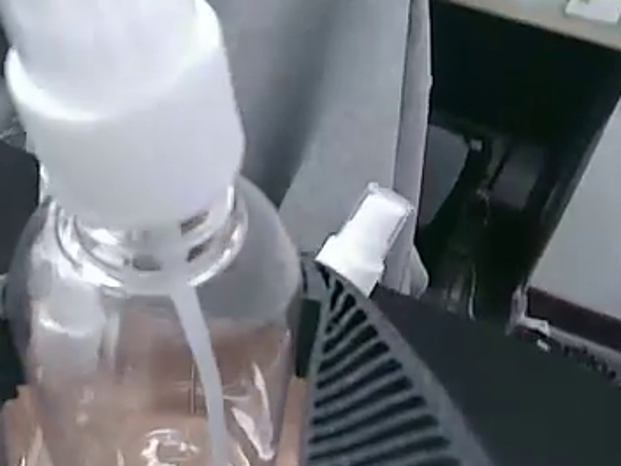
Operator: Is the surface at (380, 34) or the surface at (6, 227) the nearer one?
Robot: surface at (6, 227)
Operator: What's the depth of the surface at (511, 229) in this frame in cm? Leave out the unit.
Robot: 153.5
Operator: Relative to the camera, is the surface at (456, 20) farther off than the surface at (357, 115)? True or false?
Robot: True
